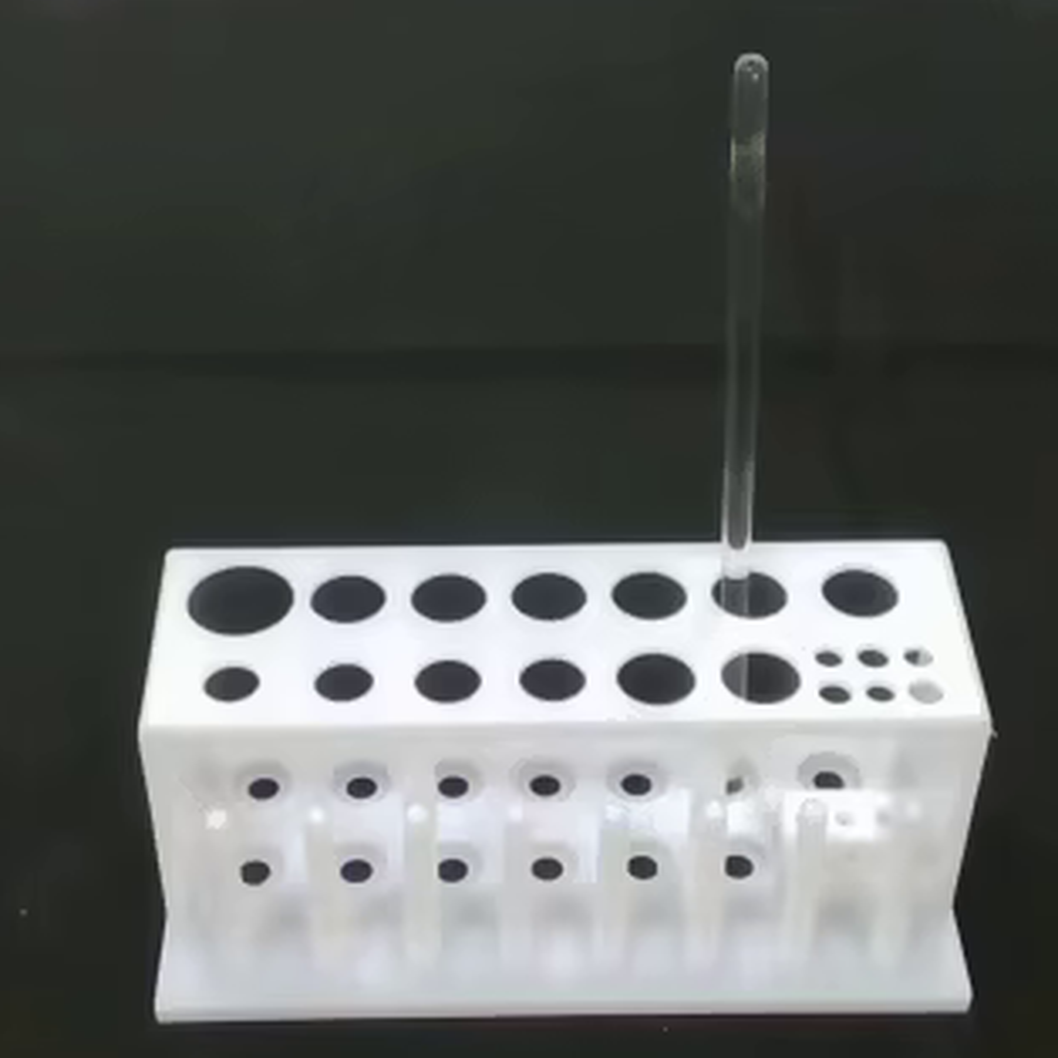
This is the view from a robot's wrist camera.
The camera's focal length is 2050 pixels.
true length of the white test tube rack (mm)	229
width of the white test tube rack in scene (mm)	133
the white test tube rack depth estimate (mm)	574
